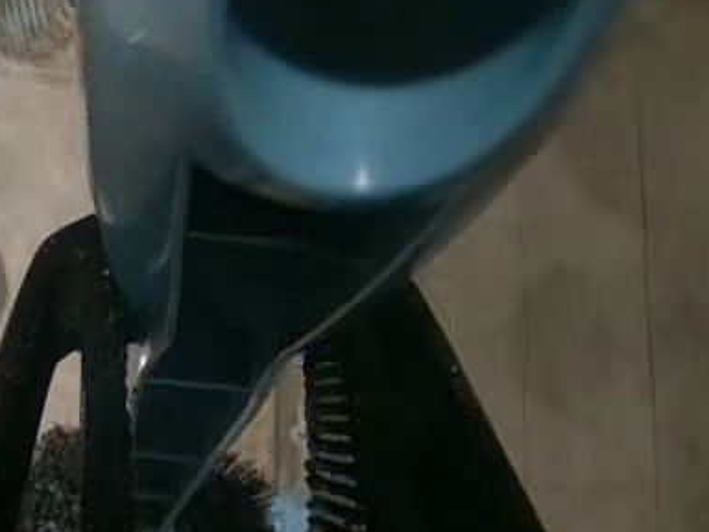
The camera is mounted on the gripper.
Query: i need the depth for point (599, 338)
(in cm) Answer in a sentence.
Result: It's 78.1cm away.
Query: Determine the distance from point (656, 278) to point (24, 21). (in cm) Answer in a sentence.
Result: It comes to 43.7cm.
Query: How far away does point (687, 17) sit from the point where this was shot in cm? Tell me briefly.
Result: About 88.5cm from the camera.
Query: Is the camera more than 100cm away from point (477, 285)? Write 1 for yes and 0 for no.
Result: 0
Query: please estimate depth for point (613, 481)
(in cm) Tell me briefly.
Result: About 75.4cm.
